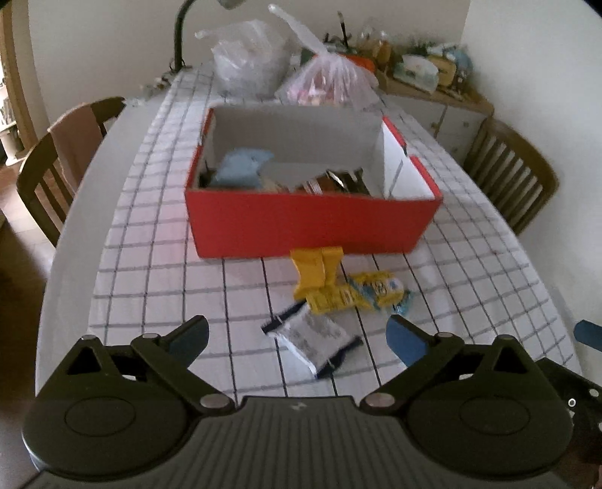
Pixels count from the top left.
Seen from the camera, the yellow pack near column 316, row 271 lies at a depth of 293 millimeters.
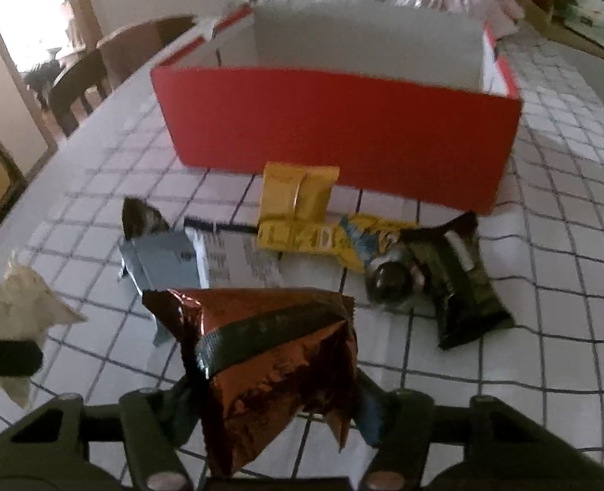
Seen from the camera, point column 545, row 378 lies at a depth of 182 millimeters.
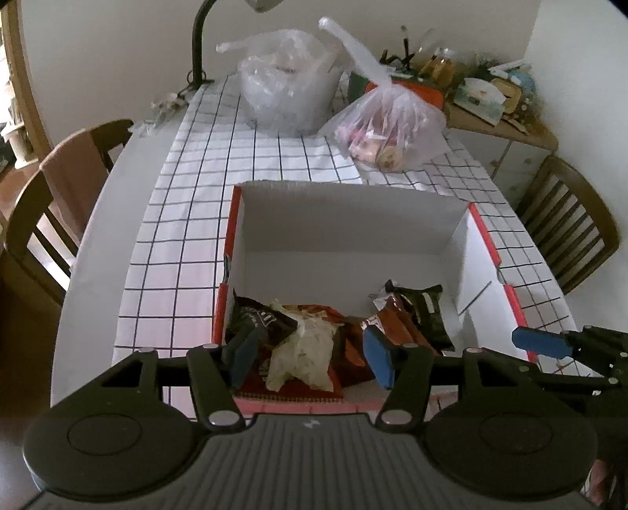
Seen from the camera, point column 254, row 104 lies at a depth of 506 millimeters.
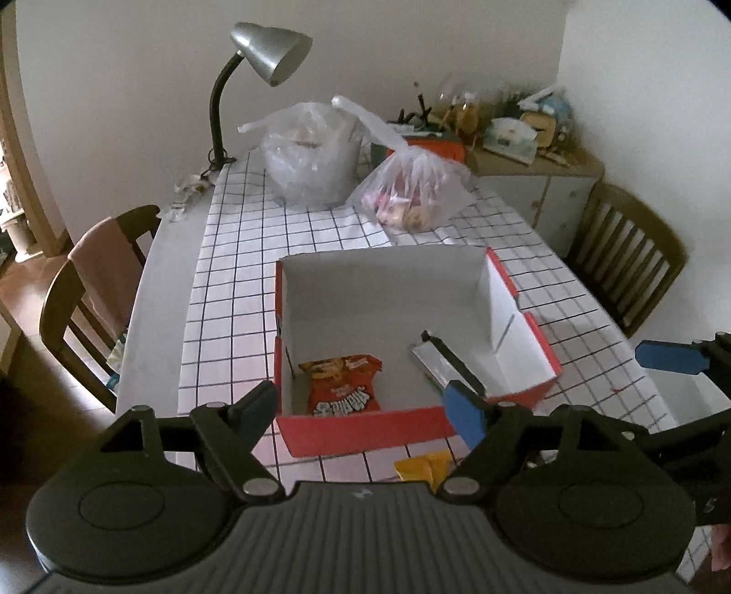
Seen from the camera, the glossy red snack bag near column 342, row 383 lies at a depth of 370 millimeters.
